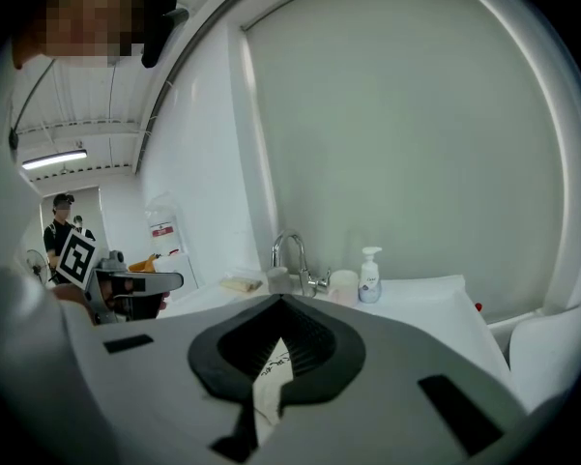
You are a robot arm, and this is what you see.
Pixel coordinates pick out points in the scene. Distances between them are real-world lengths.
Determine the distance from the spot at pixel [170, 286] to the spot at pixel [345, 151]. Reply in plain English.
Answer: That's roughly 65.3 cm.
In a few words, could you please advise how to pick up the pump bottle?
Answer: Hold its body gently, keeping it upright.
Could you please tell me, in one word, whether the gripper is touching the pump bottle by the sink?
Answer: No
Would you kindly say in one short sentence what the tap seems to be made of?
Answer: It seems to be made of shiny, chrome-like metal.
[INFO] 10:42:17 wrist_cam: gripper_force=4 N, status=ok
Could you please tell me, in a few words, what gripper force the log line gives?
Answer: It gives 4 N.
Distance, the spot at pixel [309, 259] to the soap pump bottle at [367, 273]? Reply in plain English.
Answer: My estimate is 34.1 cm.
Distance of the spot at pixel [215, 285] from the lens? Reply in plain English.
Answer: Close to 67.6 cm.
